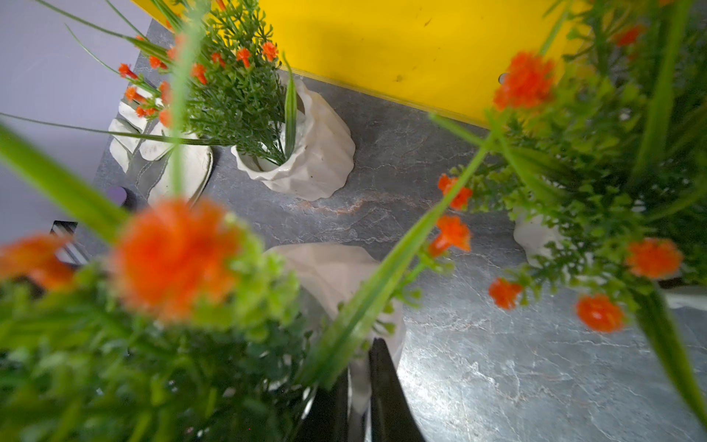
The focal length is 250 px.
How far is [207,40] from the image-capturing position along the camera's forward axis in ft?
0.421

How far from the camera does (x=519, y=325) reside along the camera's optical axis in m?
0.187

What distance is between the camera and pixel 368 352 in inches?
3.44

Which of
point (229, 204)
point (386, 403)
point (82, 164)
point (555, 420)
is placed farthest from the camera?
point (82, 164)

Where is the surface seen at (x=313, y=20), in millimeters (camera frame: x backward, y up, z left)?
(-279, 205, 46)

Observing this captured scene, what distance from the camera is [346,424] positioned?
2.79 inches

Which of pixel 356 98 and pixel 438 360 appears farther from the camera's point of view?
pixel 356 98

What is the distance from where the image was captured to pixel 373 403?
6.9 centimetres

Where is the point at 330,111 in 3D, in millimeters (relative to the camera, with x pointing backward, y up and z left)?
(-214, 83, 21)

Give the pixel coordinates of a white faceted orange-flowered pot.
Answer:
(328, 275)

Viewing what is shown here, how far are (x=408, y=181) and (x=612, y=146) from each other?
0.552 ft

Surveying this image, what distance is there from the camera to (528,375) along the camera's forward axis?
0.182 m

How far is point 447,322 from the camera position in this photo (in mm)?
206

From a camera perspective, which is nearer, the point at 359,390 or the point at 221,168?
the point at 359,390

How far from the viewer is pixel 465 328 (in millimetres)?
200

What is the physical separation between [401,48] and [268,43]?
14.7cm

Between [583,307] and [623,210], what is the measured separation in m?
0.028

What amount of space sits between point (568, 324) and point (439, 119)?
0.577 feet
